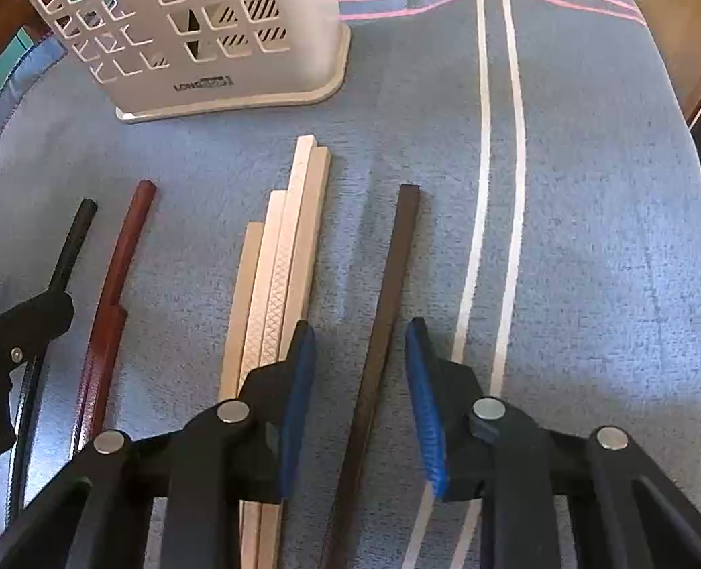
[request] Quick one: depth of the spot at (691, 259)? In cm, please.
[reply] 11.0 cm
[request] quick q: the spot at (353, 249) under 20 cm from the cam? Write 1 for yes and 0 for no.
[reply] 1
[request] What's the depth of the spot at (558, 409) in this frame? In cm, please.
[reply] 11.0 cm
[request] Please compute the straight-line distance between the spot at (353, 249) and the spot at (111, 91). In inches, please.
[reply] 6.3 in
